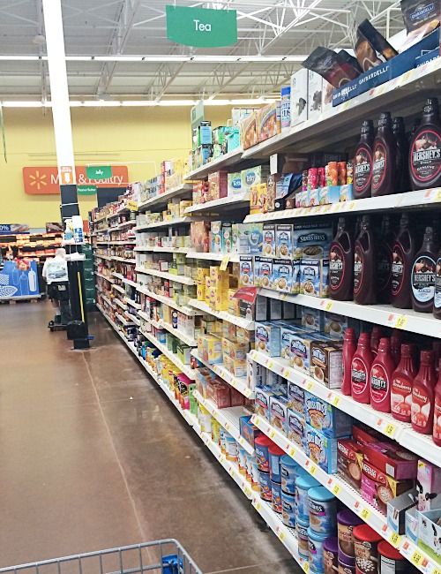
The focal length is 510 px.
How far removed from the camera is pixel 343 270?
7.19ft

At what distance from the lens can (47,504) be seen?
11.9 ft

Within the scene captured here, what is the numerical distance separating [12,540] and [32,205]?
1787cm

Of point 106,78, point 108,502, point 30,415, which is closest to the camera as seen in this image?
point 108,502

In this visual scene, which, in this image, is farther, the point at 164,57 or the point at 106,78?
the point at 106,78

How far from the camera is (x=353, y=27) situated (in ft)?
40.2

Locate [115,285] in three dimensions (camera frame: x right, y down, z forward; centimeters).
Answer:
(-212, -3, 1028)

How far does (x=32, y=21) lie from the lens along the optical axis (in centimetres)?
1162

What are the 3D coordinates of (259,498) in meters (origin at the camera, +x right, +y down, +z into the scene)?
(0.24, 1.32, 3.19)

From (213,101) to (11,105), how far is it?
6469 millimetres

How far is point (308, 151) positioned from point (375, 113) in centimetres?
67

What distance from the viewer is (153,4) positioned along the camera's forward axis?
454 inches

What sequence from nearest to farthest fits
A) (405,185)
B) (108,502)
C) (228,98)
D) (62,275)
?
(405,185) → (108,502) → (62,275) → (228,98)

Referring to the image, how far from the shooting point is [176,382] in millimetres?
5266

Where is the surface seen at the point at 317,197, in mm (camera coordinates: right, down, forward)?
(442, -406, 2320)

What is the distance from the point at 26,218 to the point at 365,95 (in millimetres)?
19316

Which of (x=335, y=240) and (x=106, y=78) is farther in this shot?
(x=106, y=78)

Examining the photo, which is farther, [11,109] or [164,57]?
[11,109]

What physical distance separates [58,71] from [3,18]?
222 inches

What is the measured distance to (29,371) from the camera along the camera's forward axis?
750 cm

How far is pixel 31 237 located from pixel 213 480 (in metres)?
16.9

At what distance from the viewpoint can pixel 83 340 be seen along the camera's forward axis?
8.80m

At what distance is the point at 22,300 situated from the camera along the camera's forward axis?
664 inches
